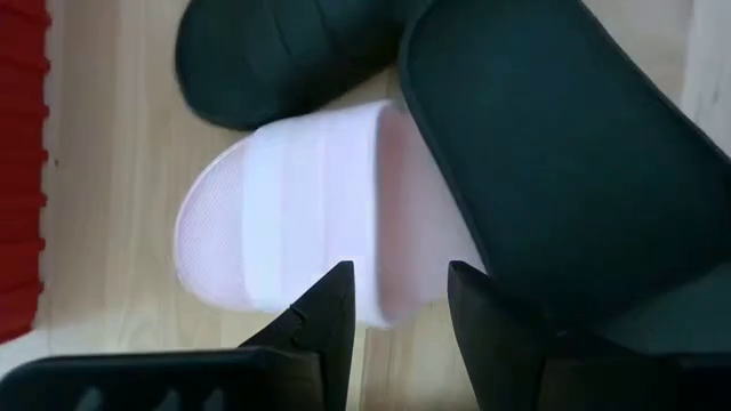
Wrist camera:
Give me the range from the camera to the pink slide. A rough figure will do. 156 millimeters
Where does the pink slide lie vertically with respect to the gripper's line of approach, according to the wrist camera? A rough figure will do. 8 millimeters up
